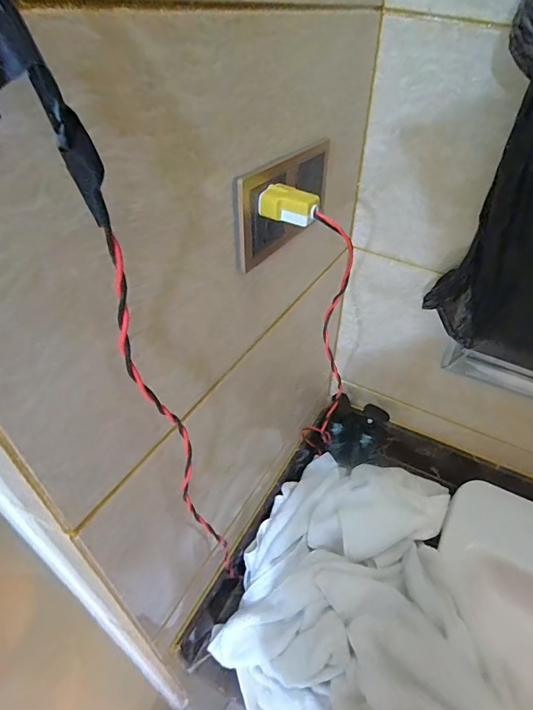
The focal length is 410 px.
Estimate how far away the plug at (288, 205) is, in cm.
36.1
